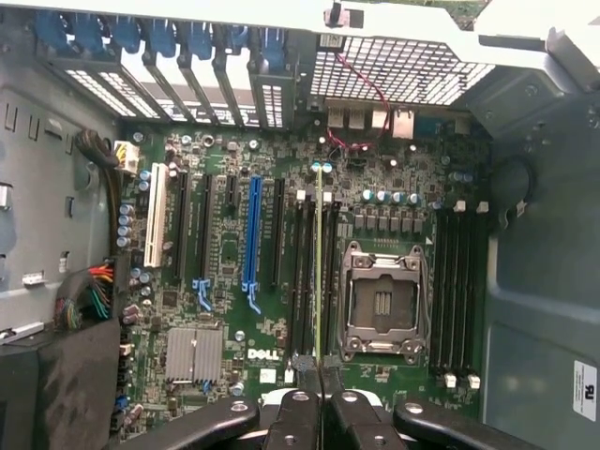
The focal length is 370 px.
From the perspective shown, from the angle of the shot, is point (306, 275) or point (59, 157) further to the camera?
point (306, 275)

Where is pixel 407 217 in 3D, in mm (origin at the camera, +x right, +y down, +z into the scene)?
(96, -11, 327)

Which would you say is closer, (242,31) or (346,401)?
(346,401)

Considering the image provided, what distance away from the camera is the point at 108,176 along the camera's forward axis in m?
0.30

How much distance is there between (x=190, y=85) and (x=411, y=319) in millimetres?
255

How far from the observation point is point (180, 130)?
12.73 inches

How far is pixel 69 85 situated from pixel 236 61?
12.2 cm

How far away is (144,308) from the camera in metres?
0.32

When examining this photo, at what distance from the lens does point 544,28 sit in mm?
197

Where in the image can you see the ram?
(319, 272)

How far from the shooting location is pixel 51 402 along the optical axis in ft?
0.68

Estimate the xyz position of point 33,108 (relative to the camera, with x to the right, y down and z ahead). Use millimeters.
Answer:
(-157, -71, 215)

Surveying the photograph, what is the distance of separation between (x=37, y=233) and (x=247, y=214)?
152 mm

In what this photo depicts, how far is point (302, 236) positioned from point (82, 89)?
19.6 cm

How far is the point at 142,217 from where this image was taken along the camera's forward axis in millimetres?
318

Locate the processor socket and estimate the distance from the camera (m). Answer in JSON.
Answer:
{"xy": [382, 304], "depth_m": 0.321}

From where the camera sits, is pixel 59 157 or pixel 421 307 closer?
pixel 59 157

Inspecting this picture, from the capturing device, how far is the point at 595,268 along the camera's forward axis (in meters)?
0.22

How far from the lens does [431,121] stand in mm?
321
